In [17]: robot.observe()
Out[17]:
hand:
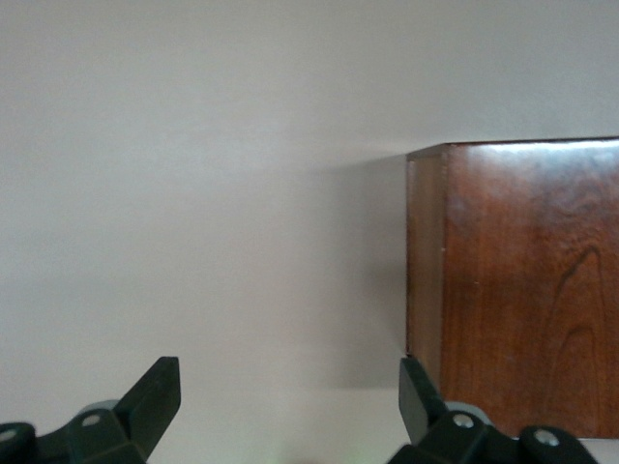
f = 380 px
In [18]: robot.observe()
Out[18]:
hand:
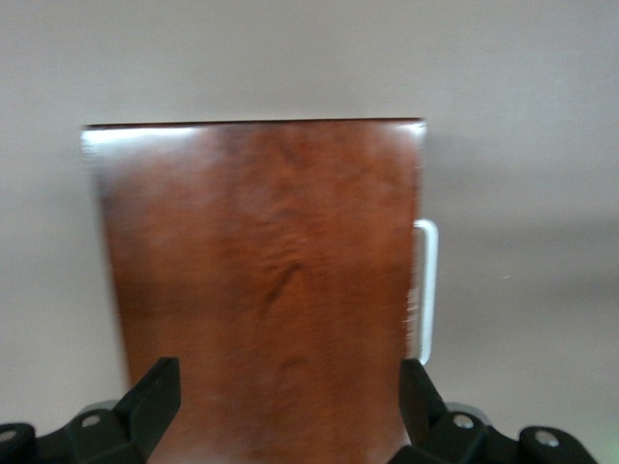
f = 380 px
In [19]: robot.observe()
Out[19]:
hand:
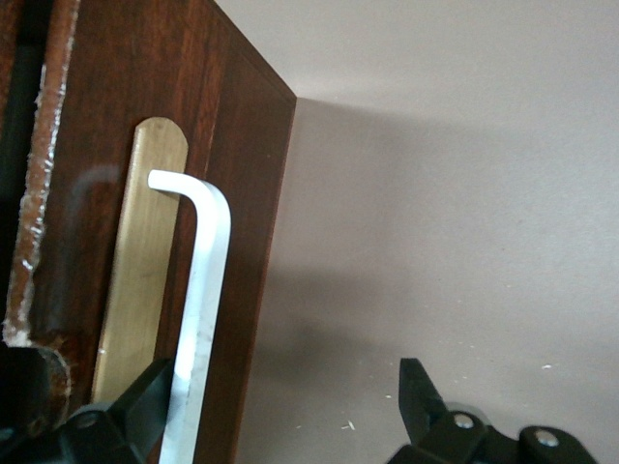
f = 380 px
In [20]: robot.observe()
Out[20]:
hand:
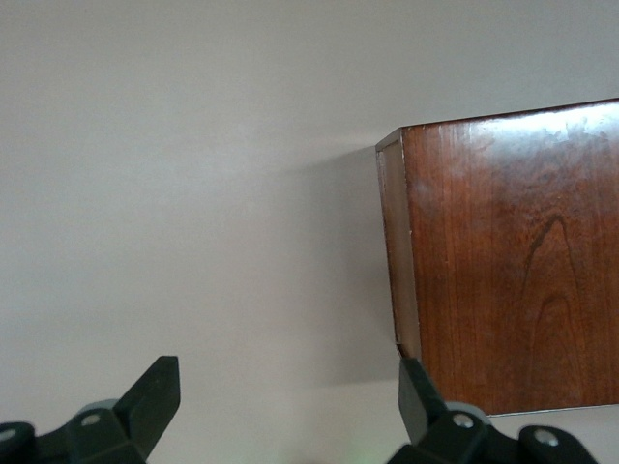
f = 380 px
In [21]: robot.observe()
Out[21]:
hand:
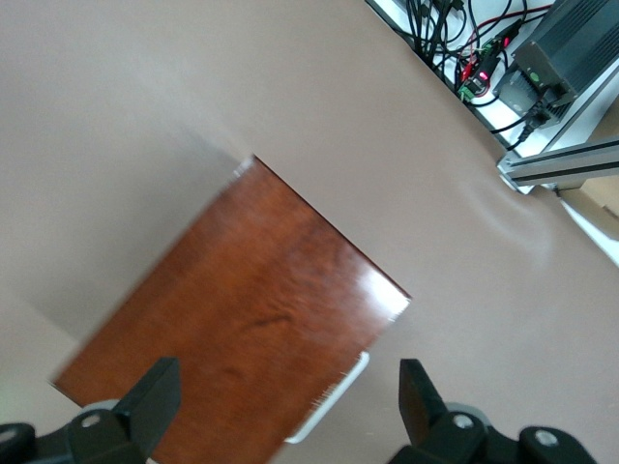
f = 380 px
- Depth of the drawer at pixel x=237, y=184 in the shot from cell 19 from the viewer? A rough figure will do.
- ~225 millimetres
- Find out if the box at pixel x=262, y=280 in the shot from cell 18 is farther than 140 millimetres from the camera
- Yes
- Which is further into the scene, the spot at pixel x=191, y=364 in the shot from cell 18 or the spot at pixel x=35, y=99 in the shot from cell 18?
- The spot at pixel x=35, y=99 in the shot from cell 18
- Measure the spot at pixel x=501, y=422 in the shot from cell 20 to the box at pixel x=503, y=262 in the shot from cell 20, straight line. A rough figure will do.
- ~412 millimetres
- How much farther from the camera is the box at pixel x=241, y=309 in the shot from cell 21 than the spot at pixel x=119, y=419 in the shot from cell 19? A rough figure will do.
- 326 millimetres
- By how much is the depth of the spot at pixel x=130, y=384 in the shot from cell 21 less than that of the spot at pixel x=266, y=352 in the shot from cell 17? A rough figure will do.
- 241 millimetres
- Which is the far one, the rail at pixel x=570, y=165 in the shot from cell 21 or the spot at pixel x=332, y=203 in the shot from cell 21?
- The spot at pixel x=332, y=203 in the shot from cell 21
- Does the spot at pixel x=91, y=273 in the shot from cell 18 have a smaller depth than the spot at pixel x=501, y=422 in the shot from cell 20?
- Yes
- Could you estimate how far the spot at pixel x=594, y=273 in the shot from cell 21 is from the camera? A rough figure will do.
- ~727 millimetres
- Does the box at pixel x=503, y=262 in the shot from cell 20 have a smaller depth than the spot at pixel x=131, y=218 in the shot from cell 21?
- Yes
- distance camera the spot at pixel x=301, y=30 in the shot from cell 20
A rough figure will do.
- ~583 millimetres
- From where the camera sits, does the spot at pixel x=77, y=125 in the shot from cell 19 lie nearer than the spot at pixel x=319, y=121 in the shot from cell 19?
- Yes
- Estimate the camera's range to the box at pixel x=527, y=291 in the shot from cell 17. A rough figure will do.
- ~408 millimetres
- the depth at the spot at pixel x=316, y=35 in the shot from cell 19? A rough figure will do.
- ~290 millimetres
